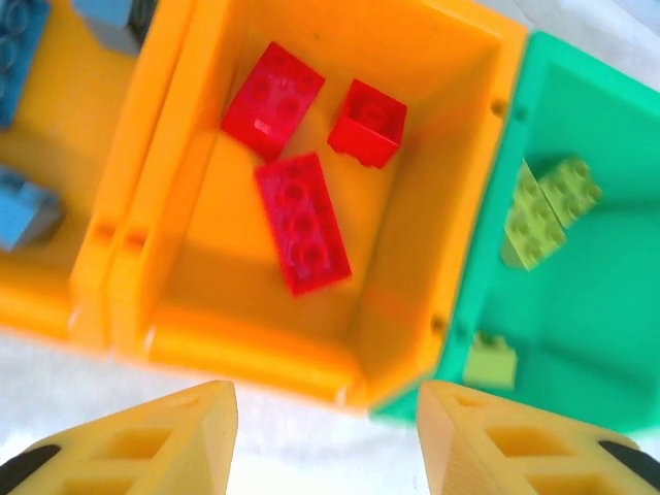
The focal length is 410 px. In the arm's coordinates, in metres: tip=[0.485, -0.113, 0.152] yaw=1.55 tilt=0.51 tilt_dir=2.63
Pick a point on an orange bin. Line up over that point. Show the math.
Orange bin: at (200, 299)
Spot straight below the gripper: (265, 314)
Offset right in the picture ≈ -0.033 m
Offset up in the picture ≈ 0.008 m
Picture right, in the arm's axes = (cos(yaw), sin(yaw)) = (cos(1.55), sin(1.55)) = (0.021, 1.000)
Picture up, in the arm's axes = (-sin(yaw), cos(yaw)) = (-1.000, 0.021)
Move = offset right × picture right + offset up × picture up = -0.033 × (0.021, 1.000) + 0.008 × (-1.000, 0.021) = (-0.009, -0.033) m
New position = tip + move = (0.485, -0.113) + (-0.009, -0.033) = (0.476, -0.146) m
Distance to move = √((-0.009)² + (-0.033)²) = 0.034 m
Lined up to begin with (within 0.02 m)? 0.034 ≥ 0.02, so no
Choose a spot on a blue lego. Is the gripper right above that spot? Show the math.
Blue lego: at (24, 18)
Spot straight below the gripper: (265, 314)
Offset right in the picture ≈ -0.106 m
Offset up in the picture ≈ 0.137 m
Picture right, in the arm's axes = (cos(yaw), sin(yaw)) = (cos(1.55), sin(1.55)) = (0.021, 1.000)
Picture up, in the arm's axes = (-sin(yaw), cos(yaw)) = (-1.000, 0.021)
Move = offset right × picture right + offset up × picture up = -0.106 × (0.021, 1.000) + 0.137 × (-1.000, 0.021) = (-0.139, -0.103) m
New position = tip + move = (0.485, -0.113) + (-0.139, -0.103) = (0.346, -0.216) m
Distance to move = √((-0.139)² + (-0.103)²) = 0.173 m
Lined up (within 0.02 m)? 0.173 ≥ 0.02, so no
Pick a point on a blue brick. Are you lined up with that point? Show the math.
Blue brick: at (31, 210)
Spot straight below the gripper: (265, 314)
Offset right in the picture ≈ -0.098 m
Offset up in the picture ≈ 0.051 m
Picture right, in the arm's axes = (cos(yaw), sin(yaw)) = (cos(1.55), sin(1.55)) = (0.021, 1.000)
Picture up, in the arm's axes = (-sin(yaw), cos(yaw)) = (-1.000, 0.021)
Move = offset right × picture right + offset up × picture up = -0.098 × (0.021, 1.000) + 0.051 × (-1.000, 0.021) = (-0.053, -0.097) m
New position = tip + move = (0.485, -0.113) + (-0.053, -0.097) = (0.432, -0.210) m
Distance to move = √((-0.053)² + (-0.097)²) = 0.111 m
Lined up (within 0.02 m)? 0.111 ≥ 0.02, so no
